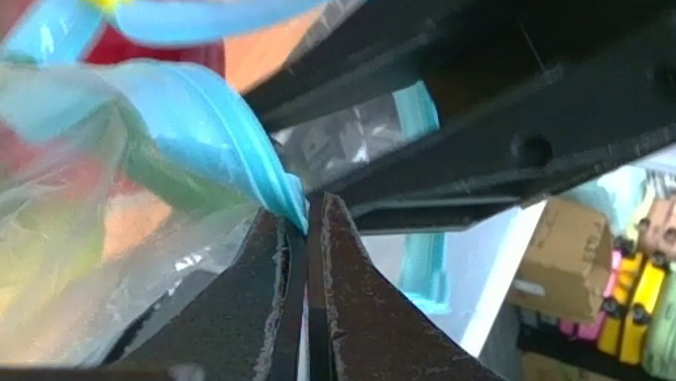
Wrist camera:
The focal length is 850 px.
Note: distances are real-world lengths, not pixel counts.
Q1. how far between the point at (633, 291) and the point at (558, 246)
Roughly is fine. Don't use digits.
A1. sixty-eight centimetres

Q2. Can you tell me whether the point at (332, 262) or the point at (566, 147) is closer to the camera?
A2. the point at (332, 262)

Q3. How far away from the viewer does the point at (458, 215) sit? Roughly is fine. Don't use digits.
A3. twenty-one centimetres

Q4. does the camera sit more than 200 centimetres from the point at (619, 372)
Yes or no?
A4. yes

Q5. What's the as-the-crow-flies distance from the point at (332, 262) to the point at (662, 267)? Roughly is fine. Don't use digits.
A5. four hundred twenty-five centimetres

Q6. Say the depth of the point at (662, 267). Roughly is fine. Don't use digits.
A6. four hundred seven centimetres

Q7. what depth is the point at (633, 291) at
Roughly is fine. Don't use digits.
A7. four hundred seven centimetres

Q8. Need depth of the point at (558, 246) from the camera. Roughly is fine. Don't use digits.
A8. three hundred sixty-two centimetres

